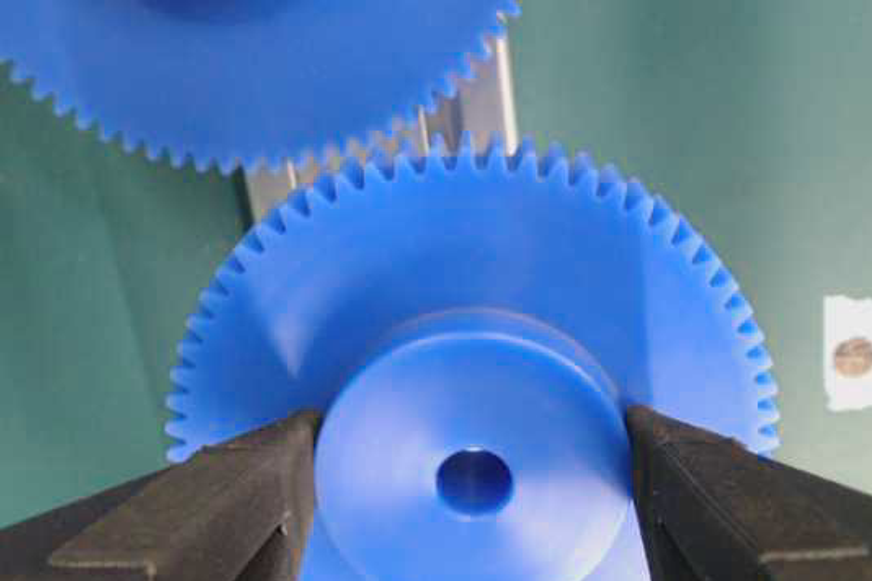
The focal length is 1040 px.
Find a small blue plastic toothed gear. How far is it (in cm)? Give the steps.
Location: (231, 82)
Endpoints: (33, 85), (454, 85)
Apparent size = 454 - 33 = 421 px
True size ≈ 8.5 cm
Distance from the camera = focal length · true size / apparent size = 1040 · 8.5 / 421 = 21.0 cm
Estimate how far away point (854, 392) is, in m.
0.281
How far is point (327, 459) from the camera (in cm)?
15.9
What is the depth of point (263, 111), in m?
0.203
